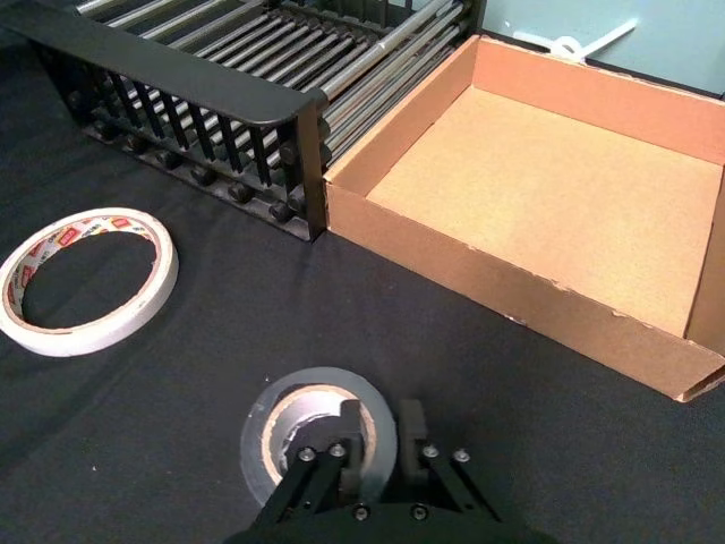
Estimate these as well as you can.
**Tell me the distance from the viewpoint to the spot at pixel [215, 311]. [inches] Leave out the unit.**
9.0

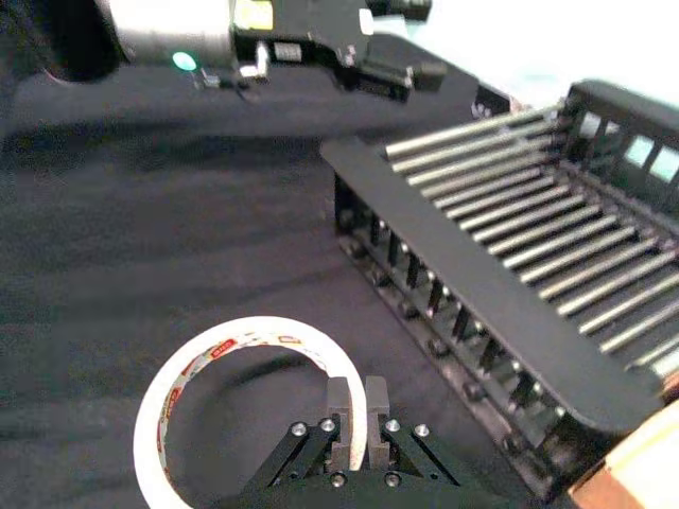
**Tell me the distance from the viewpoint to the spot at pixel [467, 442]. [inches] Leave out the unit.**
8.4

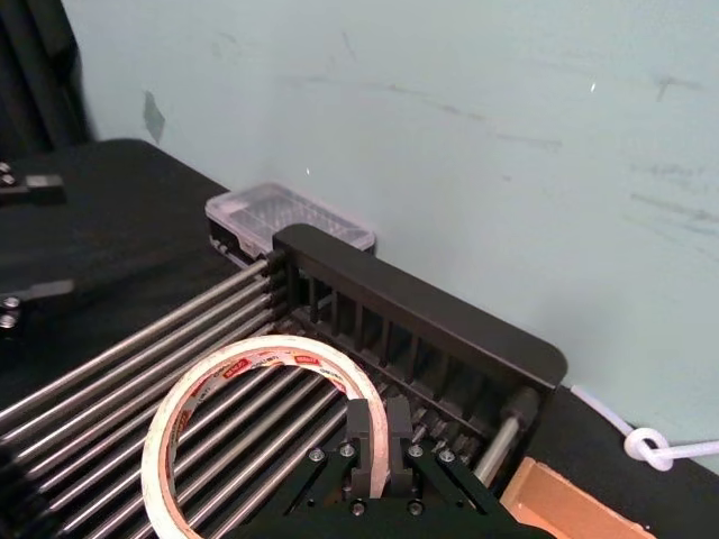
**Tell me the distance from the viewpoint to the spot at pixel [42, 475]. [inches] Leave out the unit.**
9.7

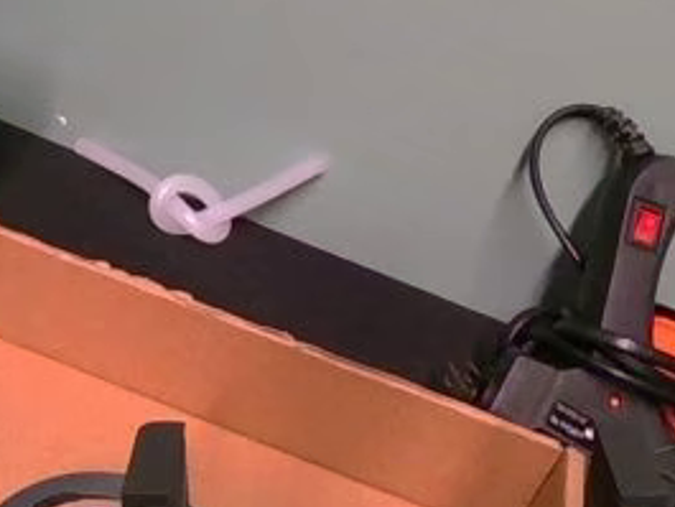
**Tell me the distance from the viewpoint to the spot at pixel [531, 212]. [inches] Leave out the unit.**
14.0

